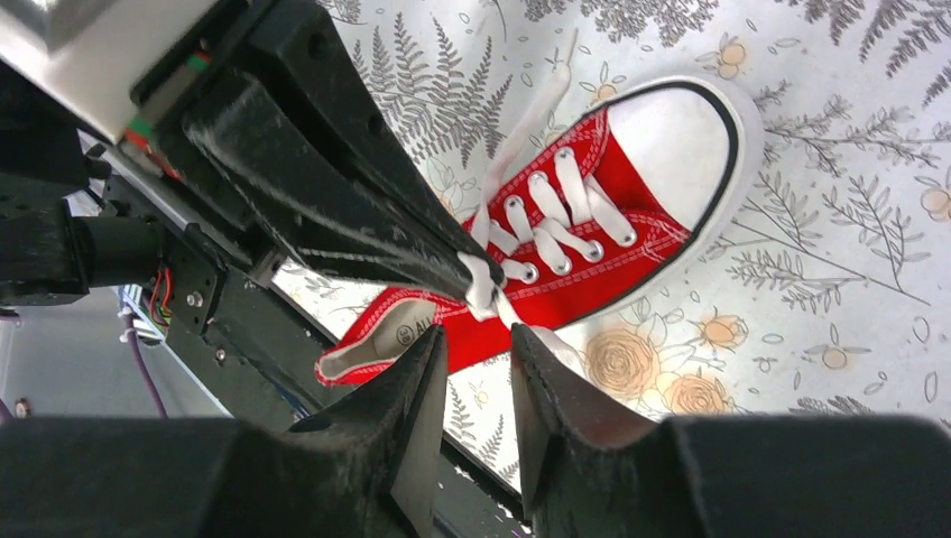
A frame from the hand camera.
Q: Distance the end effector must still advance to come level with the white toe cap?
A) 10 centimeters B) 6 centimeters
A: A) 10 centimeters
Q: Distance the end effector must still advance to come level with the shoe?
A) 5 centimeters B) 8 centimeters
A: B) 8 centimeters
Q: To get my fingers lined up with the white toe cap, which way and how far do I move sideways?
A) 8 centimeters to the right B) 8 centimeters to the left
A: A) 8 centimeters to the right
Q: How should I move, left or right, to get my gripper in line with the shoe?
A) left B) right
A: B) right
